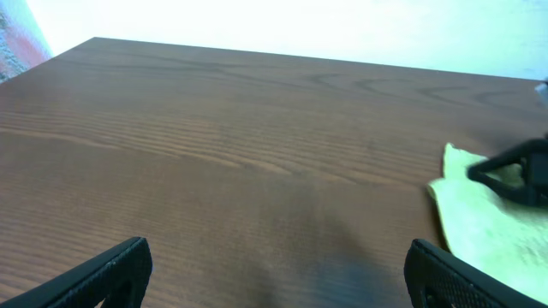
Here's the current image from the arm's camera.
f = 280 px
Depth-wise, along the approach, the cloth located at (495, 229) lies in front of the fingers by 12.9 cm.
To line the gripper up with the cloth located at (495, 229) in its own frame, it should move 20.4 cm right and 10.3 cm down.
